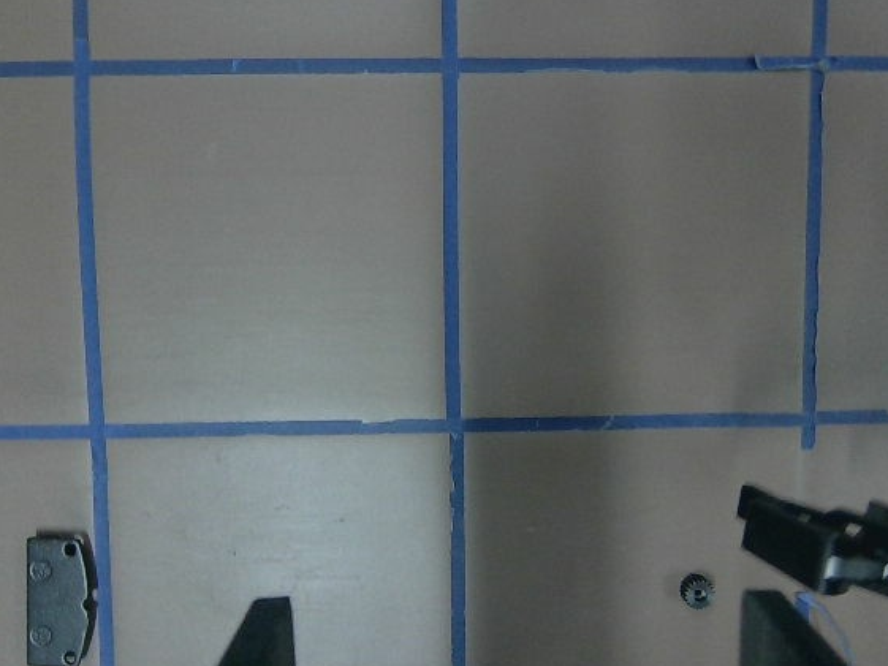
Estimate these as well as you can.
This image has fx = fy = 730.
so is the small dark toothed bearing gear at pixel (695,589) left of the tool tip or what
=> no
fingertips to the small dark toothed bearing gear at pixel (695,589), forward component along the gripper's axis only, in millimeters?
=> 333 mm
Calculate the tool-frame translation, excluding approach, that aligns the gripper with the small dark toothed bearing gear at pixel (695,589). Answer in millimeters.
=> right: 151 mm, then down: 148 mm
